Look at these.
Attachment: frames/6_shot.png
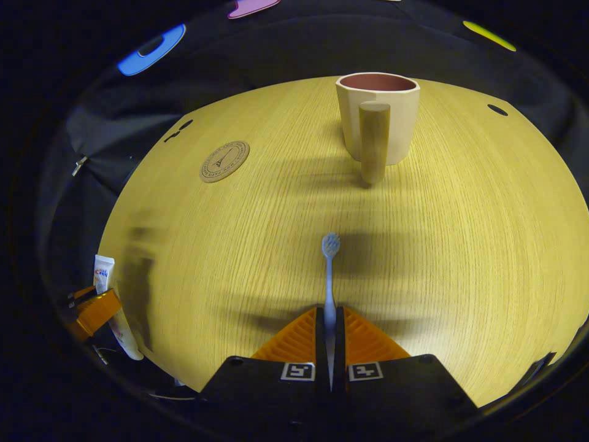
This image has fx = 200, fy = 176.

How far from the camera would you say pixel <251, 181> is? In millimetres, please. Roughly 233 millimetres
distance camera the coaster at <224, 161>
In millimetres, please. Roughly 276 millimetres
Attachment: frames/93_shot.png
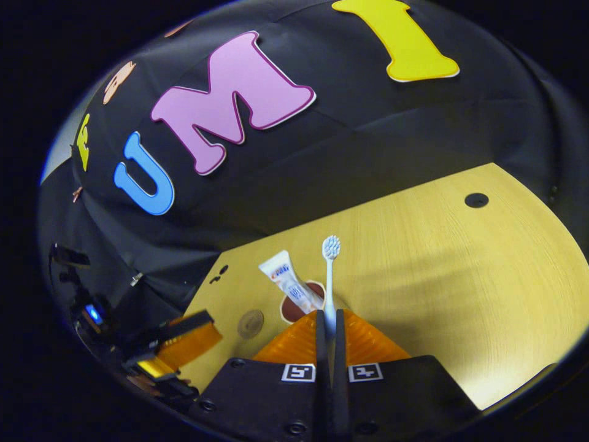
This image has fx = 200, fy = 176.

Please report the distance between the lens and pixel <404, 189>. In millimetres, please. Roughly 440 millimetres
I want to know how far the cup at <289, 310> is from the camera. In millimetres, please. Roughly 252 millimetres
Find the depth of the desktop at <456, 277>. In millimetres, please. Roughly 199 millimetres
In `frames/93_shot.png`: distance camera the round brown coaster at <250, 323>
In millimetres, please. Roughly 390 millimetres
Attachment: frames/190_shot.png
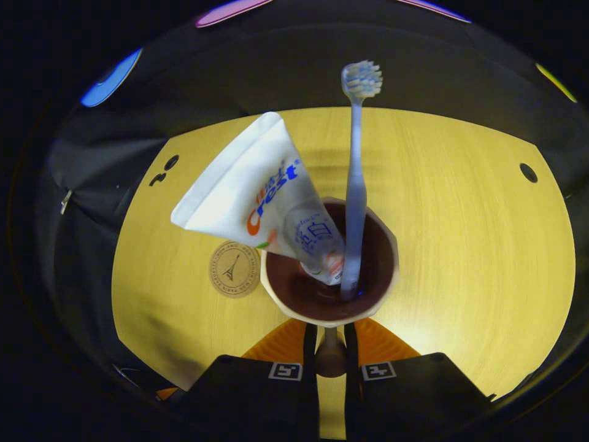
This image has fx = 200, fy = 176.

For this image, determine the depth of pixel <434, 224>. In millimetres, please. Roughly 205 millimetres
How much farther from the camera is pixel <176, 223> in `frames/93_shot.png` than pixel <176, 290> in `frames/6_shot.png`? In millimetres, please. 492 millimetres
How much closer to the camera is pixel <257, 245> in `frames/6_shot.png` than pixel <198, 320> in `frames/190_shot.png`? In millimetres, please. 62 millimetres
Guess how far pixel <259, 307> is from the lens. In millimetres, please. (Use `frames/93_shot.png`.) Roughly 423 millimetres
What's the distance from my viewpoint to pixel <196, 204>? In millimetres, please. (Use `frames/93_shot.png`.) Roughly 583 millimetres
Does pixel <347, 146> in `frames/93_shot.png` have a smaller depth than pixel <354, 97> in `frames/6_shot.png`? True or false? False
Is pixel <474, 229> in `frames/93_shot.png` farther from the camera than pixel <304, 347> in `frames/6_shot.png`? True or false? True
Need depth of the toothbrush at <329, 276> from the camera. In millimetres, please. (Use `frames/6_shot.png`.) Roughly 150 millimetres
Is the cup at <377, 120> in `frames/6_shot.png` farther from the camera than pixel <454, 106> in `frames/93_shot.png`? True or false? False
